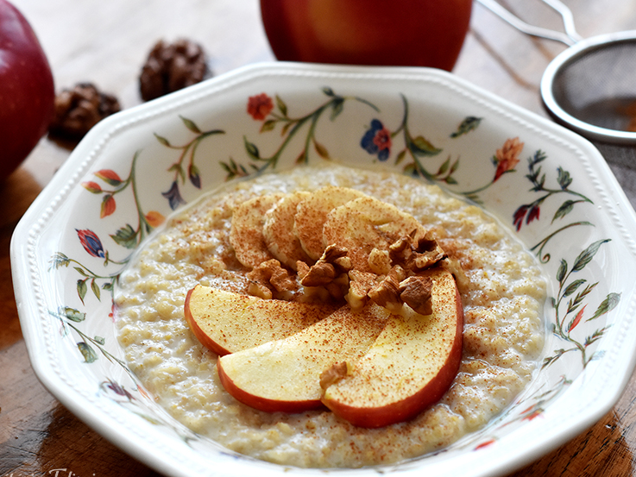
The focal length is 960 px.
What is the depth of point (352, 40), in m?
0.395
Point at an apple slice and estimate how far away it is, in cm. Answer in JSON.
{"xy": [299, 360], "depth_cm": 30.1}
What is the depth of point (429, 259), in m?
0.324
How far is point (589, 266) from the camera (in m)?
0.319
